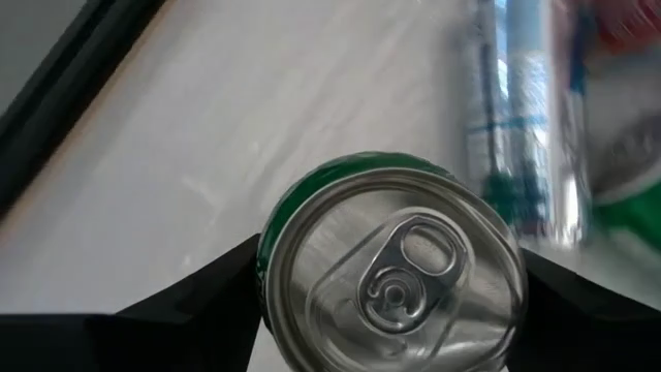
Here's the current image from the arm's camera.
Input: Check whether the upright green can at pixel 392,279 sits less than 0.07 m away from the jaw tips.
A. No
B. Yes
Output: B
